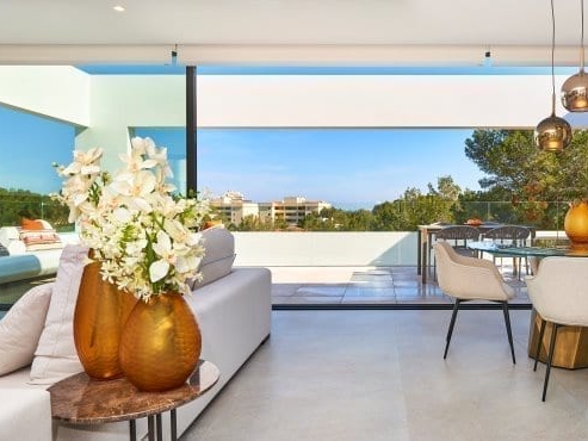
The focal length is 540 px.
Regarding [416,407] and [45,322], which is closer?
[45,322]

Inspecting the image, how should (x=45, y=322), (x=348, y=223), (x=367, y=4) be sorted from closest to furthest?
(x=45, y=322) → (x=367, y=4) → (x=348, y=223)

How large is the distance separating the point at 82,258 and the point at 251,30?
3126 millimetres

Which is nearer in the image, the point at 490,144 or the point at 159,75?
the point at 159,75

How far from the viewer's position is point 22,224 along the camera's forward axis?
5.10 metres

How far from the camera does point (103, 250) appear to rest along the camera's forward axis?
47.5 inches

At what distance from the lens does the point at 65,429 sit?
1.48m

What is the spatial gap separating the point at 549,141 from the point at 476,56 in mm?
1554

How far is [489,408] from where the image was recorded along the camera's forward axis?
8.61ft

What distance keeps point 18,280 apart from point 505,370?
14.1 feet

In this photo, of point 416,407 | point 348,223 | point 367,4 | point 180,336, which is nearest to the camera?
point 180,336

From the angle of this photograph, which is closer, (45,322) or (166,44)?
(45,322)

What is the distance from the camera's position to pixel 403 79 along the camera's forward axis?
7.26 metres

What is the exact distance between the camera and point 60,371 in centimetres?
160

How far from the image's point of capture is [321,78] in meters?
7.21

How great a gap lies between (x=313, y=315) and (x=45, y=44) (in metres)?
3.38

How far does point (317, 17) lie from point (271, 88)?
329cm

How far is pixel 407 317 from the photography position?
486cm

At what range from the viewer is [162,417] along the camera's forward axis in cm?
193

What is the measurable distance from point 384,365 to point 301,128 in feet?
14.6

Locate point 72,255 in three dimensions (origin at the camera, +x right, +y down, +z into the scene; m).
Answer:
(-0.71, 0.11, 1.69)

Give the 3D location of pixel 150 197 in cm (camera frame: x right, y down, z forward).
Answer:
(-33, -5, 124)

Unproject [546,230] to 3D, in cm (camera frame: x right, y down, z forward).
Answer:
(292, 12, 640)
